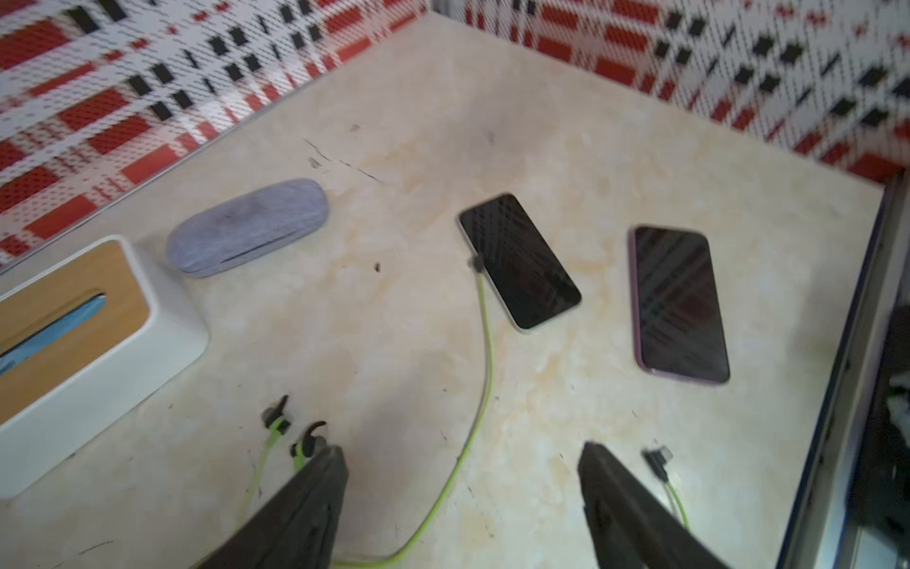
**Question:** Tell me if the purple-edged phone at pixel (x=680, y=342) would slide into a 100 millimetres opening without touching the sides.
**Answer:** yes

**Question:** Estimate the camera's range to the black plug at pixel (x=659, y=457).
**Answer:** about 239 millimetres

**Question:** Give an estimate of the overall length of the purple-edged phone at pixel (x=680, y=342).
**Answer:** about 142 millimetres

